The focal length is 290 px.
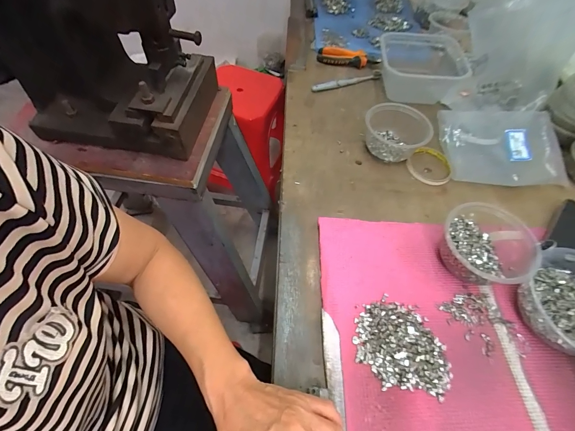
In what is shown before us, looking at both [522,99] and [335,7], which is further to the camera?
[335,7]

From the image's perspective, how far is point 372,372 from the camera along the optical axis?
331mm

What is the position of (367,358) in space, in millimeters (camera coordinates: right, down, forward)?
(94, 168, 338)

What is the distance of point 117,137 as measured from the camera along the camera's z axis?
0.523 meters

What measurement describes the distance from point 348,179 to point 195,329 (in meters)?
0.336

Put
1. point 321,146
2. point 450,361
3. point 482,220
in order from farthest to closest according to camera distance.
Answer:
point 321,146
point 482,220
point 450,361

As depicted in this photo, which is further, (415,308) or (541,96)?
(541,96)

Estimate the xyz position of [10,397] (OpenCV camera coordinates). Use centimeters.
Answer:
(-18.2, 12.0, 18.9)

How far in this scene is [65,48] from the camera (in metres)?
0.459

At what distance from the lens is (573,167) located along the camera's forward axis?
527 mm

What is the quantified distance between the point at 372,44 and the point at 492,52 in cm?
26.3

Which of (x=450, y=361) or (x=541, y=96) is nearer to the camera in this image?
(x=450, y=361)

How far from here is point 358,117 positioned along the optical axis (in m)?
0.602

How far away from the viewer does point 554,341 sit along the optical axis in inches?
13.35

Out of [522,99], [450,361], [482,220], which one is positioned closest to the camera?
[450,361]

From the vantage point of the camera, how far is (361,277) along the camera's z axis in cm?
39.7

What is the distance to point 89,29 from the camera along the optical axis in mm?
431

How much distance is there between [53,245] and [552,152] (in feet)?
2.474

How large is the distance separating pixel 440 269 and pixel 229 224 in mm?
896

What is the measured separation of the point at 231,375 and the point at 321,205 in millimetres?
277

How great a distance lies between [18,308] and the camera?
196mm

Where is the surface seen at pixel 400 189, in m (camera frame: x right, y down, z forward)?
(0.197, -0.046, 0.500)

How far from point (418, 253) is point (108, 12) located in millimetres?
550
